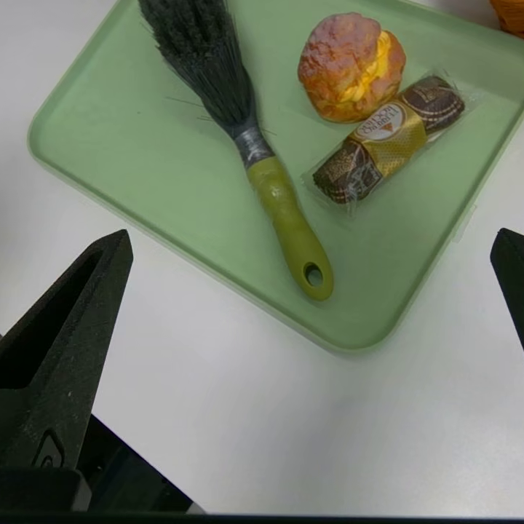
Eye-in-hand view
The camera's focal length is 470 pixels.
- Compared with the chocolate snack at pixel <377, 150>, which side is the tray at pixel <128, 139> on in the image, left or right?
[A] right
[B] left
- B
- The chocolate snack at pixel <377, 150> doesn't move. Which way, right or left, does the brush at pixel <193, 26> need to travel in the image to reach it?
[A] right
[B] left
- A
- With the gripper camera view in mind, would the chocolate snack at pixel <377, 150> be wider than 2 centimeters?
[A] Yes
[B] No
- A
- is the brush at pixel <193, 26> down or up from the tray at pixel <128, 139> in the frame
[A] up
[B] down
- A
